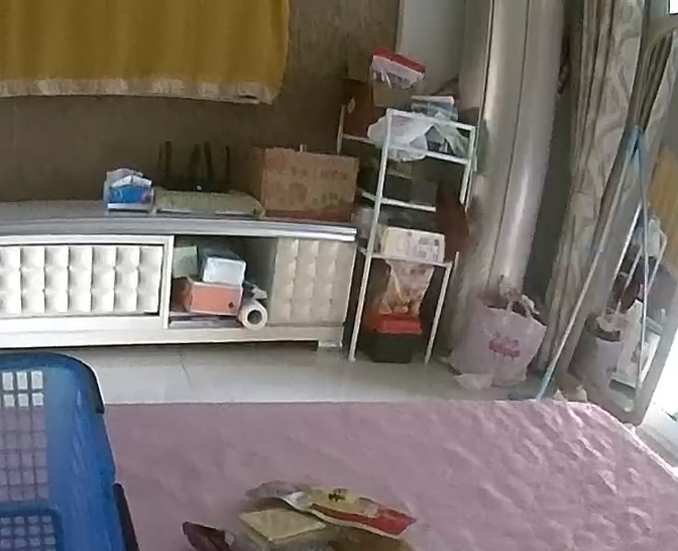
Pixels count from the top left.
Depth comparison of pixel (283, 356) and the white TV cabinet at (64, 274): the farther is pixel (283, 356).
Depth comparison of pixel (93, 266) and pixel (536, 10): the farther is pixel (536, 10).
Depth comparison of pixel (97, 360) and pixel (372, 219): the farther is pixel (372, 219).
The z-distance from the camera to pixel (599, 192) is 209 cm.
